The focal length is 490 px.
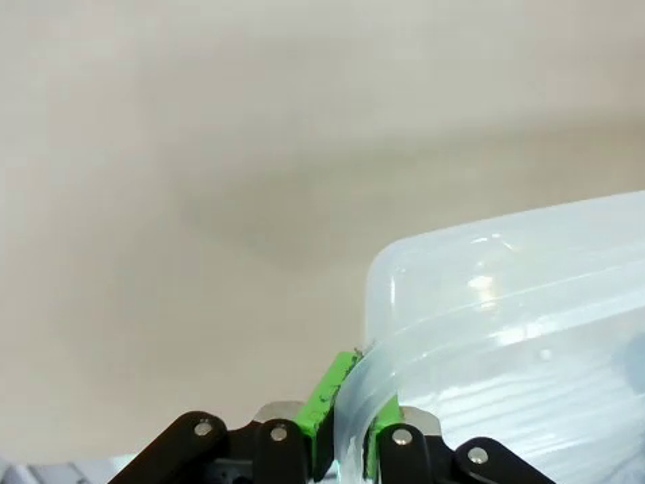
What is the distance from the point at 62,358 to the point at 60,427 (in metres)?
0.087

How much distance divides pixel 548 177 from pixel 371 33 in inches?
6.87

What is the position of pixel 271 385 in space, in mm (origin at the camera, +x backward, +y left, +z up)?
(-399, 43, -121)

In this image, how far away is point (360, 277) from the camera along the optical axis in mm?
368

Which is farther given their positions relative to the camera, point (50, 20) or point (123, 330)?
point (123, 330)

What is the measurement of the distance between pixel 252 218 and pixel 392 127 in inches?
4.60

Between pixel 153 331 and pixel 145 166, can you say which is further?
pixel 153 331

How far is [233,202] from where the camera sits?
33.9 centimetres

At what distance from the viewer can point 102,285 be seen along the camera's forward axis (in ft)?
1.154

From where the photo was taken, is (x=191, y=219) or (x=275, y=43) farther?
(x=191, y=219)

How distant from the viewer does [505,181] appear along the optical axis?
350 millimetres

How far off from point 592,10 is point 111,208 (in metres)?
0.390

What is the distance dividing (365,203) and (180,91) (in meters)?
0.151

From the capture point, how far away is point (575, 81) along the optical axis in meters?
0.326

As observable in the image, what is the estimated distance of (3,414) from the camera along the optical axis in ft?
1.277

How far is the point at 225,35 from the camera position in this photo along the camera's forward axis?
0.298 m

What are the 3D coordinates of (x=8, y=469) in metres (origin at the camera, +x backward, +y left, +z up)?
(-1.522, 1.259, -0.893)

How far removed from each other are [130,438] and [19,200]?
237mm

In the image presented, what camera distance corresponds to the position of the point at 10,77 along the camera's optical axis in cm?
28.9

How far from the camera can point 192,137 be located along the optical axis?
320 mm

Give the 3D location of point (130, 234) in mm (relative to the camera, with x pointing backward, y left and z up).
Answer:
(-340, 140, 6)
